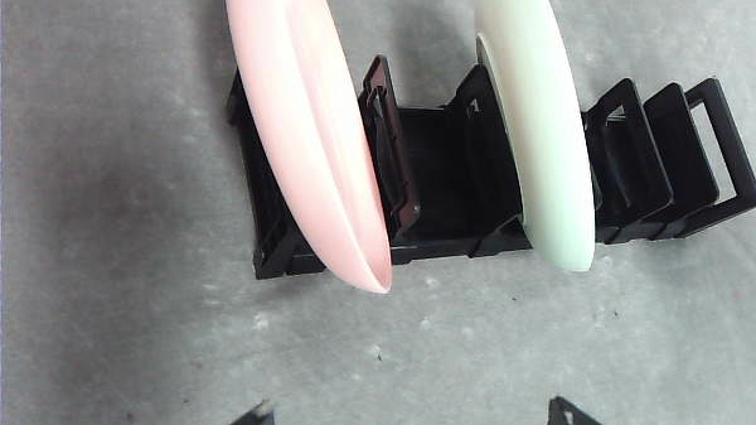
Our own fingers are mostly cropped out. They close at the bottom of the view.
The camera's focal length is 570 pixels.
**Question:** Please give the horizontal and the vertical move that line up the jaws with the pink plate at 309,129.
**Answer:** Move 1.6 in to the left and 1.9 in up to align with the pink plate at 309,129.

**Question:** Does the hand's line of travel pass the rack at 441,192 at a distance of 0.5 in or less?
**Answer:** No

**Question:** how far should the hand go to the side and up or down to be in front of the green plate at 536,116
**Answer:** 2.4 in to the right and 1.9 in up, then it's aligned.

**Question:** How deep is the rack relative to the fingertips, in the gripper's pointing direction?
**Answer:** That'd be 12.2 in.

